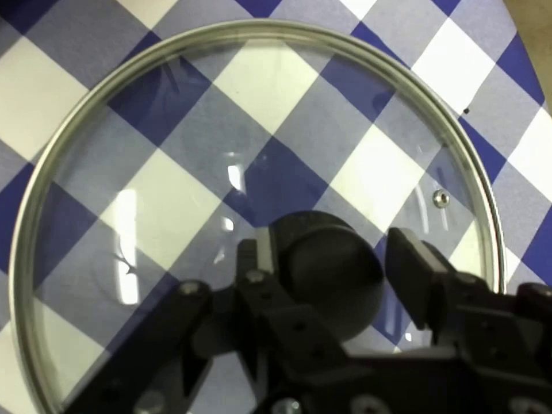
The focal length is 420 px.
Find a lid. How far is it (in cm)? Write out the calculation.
Location: (260, 121)
Edge pixels: (12, 252), (461, 129)
Apparent size = √((461 − 12)² + (252 − 129)²) = 466 px
Physical size ≈ 23.0 cm
Distance = focal length × physical size / apparent size = 420 × 23.0 / 466 = 20.7 cm
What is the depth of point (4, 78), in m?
0.193
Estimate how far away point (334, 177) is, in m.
0.223
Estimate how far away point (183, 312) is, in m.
0.109
